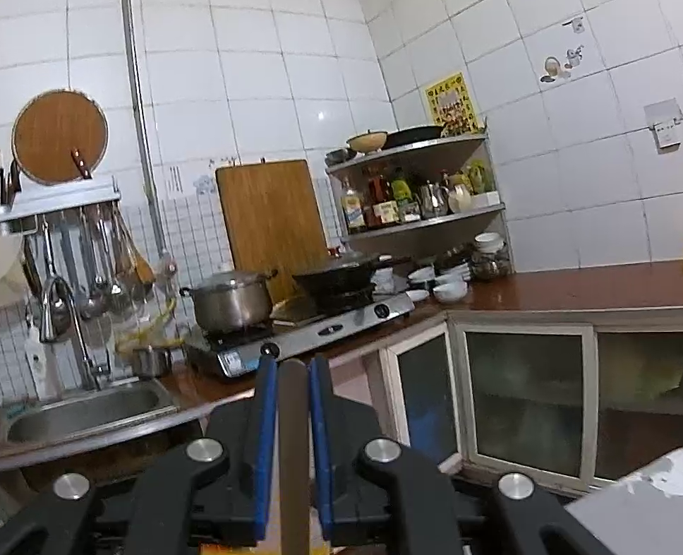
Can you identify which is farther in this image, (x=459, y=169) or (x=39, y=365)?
(x=459, y=169)

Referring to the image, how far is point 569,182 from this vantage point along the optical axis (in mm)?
1576

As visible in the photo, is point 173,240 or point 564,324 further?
point 173,240

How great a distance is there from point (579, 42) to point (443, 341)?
50.55 inches

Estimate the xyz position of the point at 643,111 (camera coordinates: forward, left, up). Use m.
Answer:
(1.233, -1.139, 0.579)

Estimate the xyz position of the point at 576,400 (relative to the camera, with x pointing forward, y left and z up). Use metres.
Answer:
(1.170, -0.732, -0.381)

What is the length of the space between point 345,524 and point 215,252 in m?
1.634

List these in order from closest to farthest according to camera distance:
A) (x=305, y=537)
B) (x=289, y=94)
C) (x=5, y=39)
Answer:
(x=305, y=537) < (x=5, y=39) < (x=289, y=94)

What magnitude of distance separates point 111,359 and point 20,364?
0.348 m

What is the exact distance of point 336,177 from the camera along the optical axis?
197.0cm

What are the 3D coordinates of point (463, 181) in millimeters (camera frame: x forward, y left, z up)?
(1847, -545, 418)

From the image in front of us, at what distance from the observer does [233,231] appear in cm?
165.1

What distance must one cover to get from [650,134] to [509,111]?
0.654 m

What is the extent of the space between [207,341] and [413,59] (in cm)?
170.8

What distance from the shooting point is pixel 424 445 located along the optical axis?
1457 mm

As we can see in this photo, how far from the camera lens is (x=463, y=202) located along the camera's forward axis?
1.801 meters

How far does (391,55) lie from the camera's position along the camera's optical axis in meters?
2.129

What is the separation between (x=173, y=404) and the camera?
3.348 feet

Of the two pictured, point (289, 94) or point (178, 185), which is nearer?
point (178, 185)

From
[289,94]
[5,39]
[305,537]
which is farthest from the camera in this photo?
[289,94]

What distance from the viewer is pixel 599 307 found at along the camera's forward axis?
1067 mm

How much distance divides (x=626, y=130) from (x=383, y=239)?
1193mm

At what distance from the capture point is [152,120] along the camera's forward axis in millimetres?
1483
